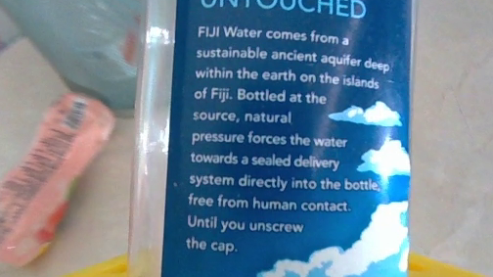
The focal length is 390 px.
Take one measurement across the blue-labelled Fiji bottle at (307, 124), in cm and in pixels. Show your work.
True size ≈ 4.6 cm
Edge pixels: (136, 119), (409, 127)
Size in the image = √((409 − 136)² + (127 − 119)²) = 273 px
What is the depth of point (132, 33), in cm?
35.8
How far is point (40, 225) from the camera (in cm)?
34.0
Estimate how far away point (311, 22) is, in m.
0.06
